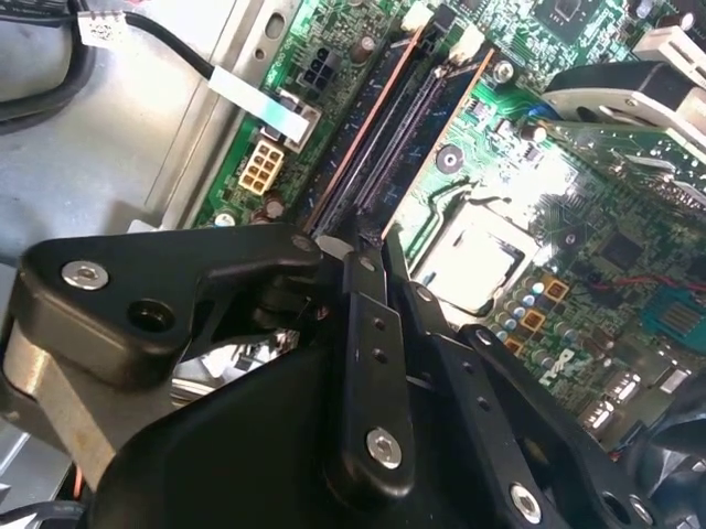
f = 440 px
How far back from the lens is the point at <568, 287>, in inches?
About 8.6 inches

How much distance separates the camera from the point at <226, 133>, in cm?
About 17.6 centimetres

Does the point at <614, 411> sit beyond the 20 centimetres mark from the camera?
Yep

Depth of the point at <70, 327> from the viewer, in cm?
About 6.4 centimetres

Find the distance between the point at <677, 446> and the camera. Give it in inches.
About 7.3 inches

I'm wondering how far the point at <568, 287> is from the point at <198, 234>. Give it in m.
About 0.191 metres

